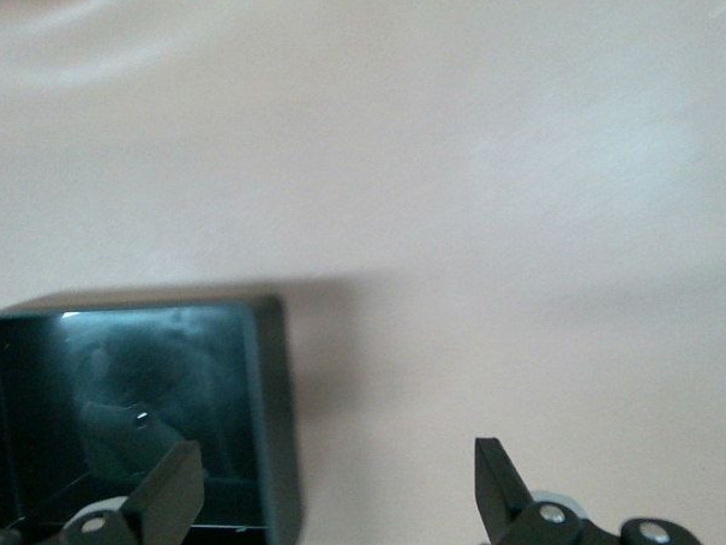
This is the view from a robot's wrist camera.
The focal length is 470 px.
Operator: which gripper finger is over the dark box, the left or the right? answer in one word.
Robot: left
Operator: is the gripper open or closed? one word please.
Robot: open
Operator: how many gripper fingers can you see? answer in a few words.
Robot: two fingers
Operator: Which is closer to the camera if you compare the spot at (489, 531) and the spot at (481, 159)?
Robot: The spot at (489, 531) is closer to the camera.
